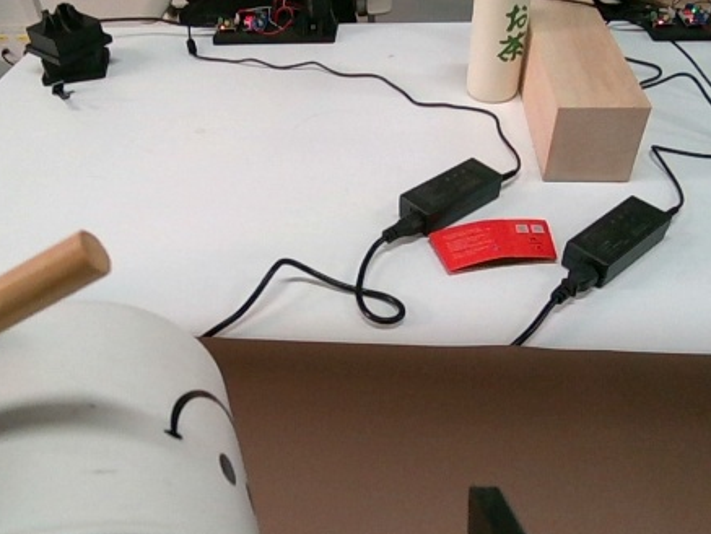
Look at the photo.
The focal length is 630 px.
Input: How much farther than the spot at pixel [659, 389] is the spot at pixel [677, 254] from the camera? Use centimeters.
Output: 12.8
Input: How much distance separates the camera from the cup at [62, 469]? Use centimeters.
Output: 12.8
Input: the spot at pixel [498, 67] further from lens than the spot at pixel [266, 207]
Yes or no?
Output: yes
